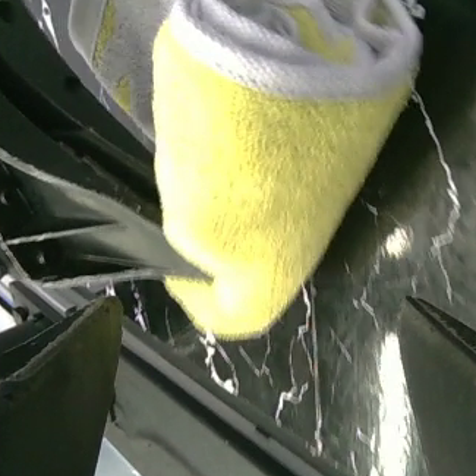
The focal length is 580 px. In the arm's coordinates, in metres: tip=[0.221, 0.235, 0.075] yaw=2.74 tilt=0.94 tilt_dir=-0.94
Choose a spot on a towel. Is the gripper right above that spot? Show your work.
Towel: pixel (240, 31)
Going straight down, the gripper lands at: (409, 239)
Error right in the picture ~ -0.015 m
Error up in the picture ~ 0.066 m
Picture right, in the arm's axes = (cos(yaw), sin(yaw)) = (cos(2.74), sin(2.74)) = (-0.920, 0.391)
Picture up, in the arm's axes = (-sin(yaw), cos(yaw)) = (-0.391, -0.920)
Move = error right * picture right + error up * picture up = -0.015 * (-0.920, 0.391) + 0.066 * (-0.391, -0.920) = (-0.012, -0.067) m
New position = tip + move = (0.221, 0.235) + (-0.012, -0.067) = (0.209, 0.168) m
Length of the move = sqrt((-0.012)**2 + (-0.067)**2) = 0.068 m
Lined up (within 0.02 m)? 0.068 >= 0.02, so no
